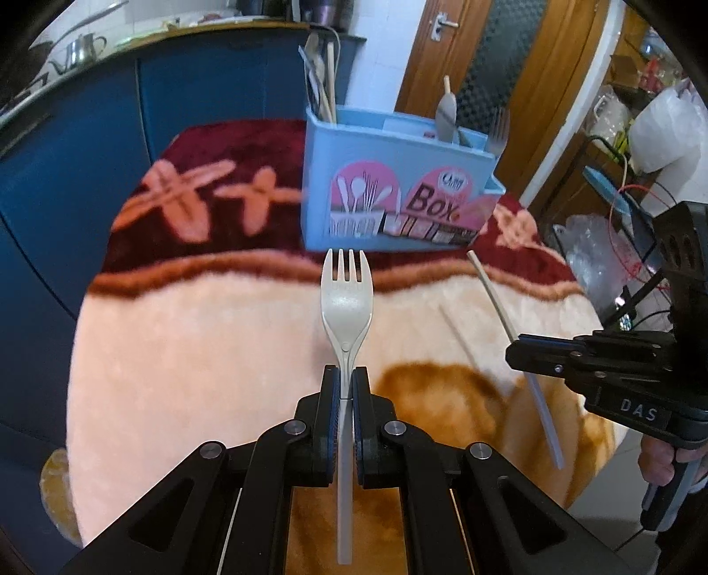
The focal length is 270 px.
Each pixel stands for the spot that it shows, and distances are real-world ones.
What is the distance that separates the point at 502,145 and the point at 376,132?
0.157 meters

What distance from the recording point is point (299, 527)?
0.374 feet

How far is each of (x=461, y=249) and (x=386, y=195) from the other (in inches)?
4.75

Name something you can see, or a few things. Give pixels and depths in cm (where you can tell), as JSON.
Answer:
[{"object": "blue utensil box", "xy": [394, 199], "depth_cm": 19.7}, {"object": "chopstick", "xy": [500, 305]}, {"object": "wooden door", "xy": [509, 58]}, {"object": "pale grey fork", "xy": [346, 305], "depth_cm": 13.2}]

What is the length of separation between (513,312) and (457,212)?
11.0cm

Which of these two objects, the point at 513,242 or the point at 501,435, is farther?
the point at 513,242

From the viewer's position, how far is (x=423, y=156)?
0.168 m

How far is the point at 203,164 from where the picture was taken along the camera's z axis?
0.276 metres

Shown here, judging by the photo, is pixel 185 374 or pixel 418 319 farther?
pixel 418 319

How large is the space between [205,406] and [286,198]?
20.8 centimetres

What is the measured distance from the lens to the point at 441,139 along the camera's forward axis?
0.679ft

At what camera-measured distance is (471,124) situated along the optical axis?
1.098 m

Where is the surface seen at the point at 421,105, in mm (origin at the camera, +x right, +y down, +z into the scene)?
(373, -1008, 1099)

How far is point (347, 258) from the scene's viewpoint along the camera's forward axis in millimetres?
161

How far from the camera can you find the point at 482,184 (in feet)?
0.659

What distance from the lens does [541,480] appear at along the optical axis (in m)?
0.141

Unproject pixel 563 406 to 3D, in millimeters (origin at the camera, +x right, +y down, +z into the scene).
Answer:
(200, 96, 181)

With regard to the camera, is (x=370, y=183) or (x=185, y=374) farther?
(x=370, y=183)
